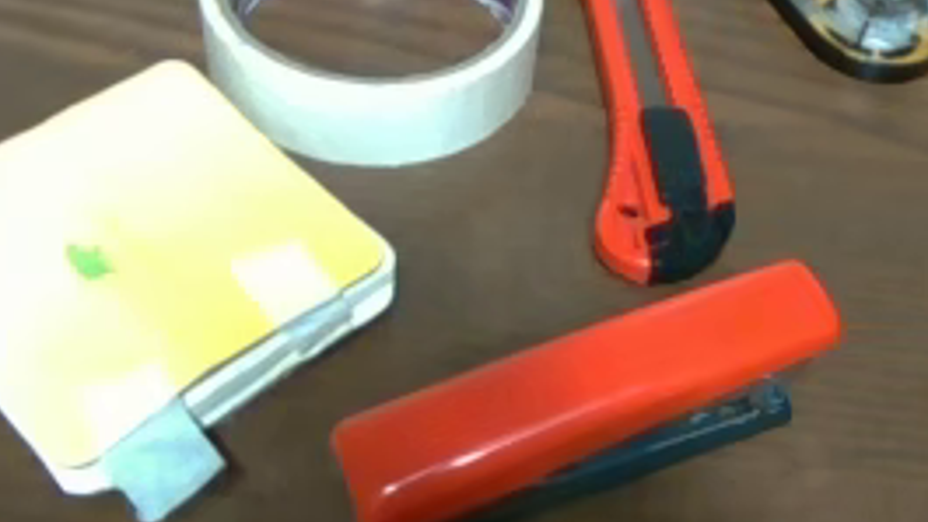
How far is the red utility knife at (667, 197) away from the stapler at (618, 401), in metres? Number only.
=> 0.07
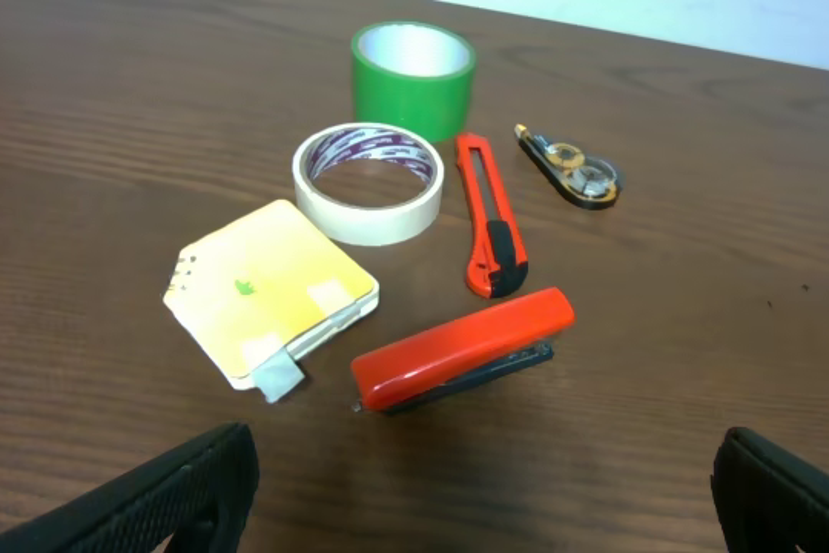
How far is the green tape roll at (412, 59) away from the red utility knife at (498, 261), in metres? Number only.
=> 0.18
